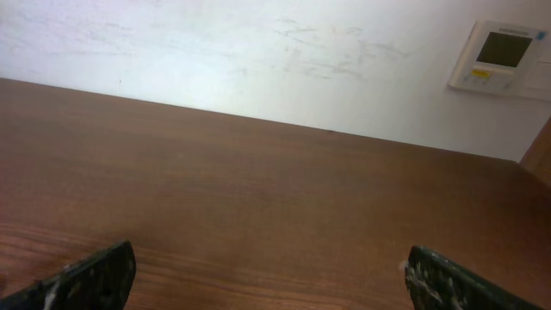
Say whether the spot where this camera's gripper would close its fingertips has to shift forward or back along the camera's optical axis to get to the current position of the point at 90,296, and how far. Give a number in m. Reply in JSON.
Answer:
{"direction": "back", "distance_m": 0.022}

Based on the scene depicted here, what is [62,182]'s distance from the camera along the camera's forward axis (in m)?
0.35

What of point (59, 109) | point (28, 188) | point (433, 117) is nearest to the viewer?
point (28, 188)

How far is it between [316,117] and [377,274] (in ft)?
1.24

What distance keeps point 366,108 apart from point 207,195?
1.309 ft

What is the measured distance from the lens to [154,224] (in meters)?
0.32

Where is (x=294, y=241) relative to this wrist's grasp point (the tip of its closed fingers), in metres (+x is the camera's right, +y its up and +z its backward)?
(0.025, -0.068, -0.235)

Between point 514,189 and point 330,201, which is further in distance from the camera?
point 514,189

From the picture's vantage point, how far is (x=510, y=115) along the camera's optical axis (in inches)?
23.40

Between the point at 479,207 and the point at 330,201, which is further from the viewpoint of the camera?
the point at 479,207

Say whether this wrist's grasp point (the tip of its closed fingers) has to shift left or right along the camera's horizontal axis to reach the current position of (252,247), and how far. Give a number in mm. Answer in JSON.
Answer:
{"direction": "left", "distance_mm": 23}

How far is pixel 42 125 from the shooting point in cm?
46.4

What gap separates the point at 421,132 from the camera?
0.62 metres

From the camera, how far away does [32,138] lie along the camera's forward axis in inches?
16.85

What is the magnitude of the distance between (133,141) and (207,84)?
8.05 inches

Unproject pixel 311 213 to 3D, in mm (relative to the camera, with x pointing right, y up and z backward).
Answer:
(51, -80, -376)

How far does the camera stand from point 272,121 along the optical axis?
62.1 cm

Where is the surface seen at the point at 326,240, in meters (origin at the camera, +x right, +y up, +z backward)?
(0.065, -0.104, -0.338)

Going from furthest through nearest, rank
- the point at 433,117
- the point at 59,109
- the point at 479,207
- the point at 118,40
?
the point at 433,117
the point at 118,40
the point at 59,109
the point at 479,207

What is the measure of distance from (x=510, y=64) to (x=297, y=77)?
40.9cm

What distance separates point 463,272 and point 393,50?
0.56 meters

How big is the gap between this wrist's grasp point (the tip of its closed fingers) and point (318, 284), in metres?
0.22

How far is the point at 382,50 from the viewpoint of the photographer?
1.787 ft

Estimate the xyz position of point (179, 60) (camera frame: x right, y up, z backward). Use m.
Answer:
(-0.192, 0.193, -0.572)

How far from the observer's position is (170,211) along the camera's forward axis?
1.120 feet

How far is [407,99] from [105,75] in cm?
64.6
